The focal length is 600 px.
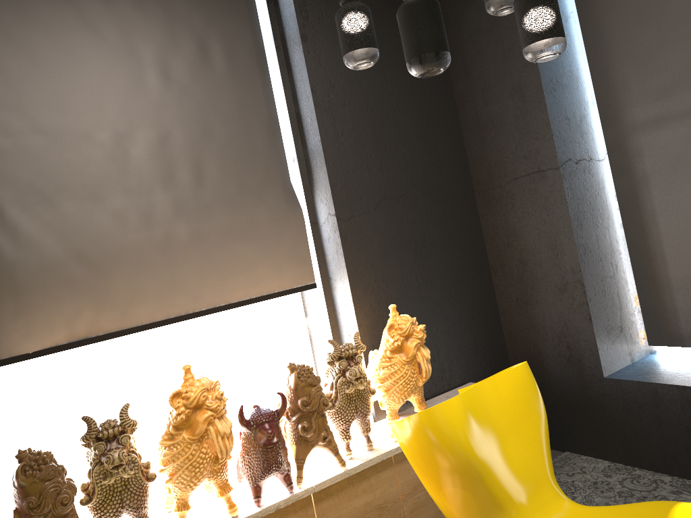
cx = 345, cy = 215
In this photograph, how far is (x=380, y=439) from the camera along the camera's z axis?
2989 mm

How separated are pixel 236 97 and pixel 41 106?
1.00m

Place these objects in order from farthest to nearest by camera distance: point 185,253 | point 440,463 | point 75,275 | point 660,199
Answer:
point 660,199
point 185,253
point 75,275
point 440,463

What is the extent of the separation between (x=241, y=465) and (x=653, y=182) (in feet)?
8.74

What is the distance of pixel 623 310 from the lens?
139 inches

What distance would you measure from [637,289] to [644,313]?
0.49 feet

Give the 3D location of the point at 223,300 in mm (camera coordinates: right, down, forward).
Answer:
(-644, 448, 3158)

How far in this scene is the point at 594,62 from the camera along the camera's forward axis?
3585 mm

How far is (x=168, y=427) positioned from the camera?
2.31m

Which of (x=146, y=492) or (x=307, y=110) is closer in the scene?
(x=146, y=492)

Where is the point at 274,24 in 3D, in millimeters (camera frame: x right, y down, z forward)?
(-424, -1138, 3552)

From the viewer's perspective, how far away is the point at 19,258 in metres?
2.65

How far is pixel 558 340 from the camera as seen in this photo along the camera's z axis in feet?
11.7

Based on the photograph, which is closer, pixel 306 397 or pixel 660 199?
pixel 306 397

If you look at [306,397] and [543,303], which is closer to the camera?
[306,397]

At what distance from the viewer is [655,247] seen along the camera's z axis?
3440 millimetres

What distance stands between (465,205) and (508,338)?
91 cm

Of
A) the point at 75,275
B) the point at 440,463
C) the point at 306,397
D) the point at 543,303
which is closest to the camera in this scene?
the point at 440,463

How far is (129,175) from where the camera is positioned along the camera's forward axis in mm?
2984

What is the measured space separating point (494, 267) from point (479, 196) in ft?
1.56

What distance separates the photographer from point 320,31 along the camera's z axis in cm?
346

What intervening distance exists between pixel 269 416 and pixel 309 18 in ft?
7.18

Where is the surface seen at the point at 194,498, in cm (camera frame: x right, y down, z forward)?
(-70, 131, 276)
